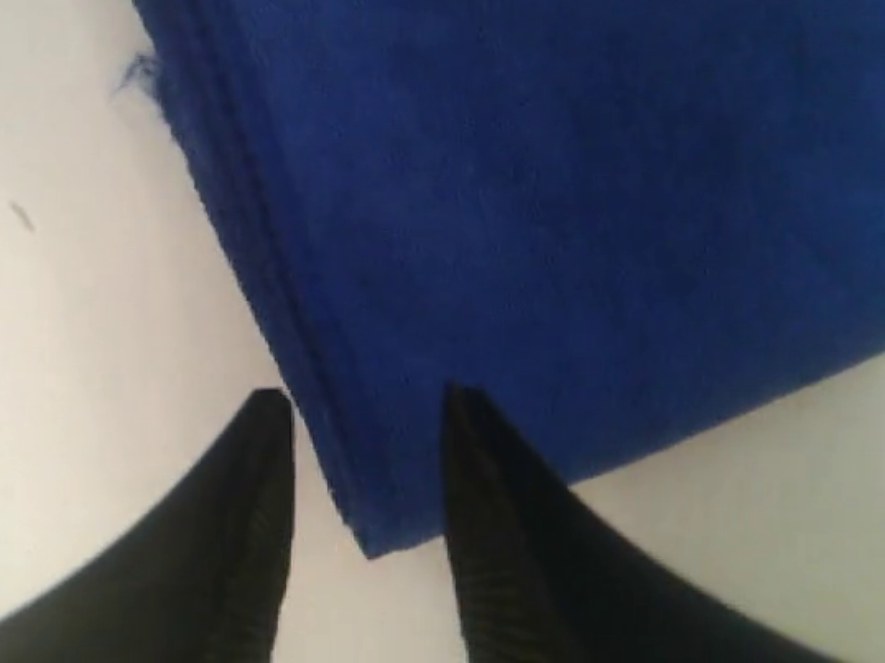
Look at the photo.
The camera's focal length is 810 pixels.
Along the gripper's pointing direction, would the blue towel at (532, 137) lie beyond a 1in advance?
[a] No
[b] Yes
[b] Yes
For this frame, decide whether the end effector is aligned with the blue towel to within 0.85in.
[a] Yes
[b] No
[b] No
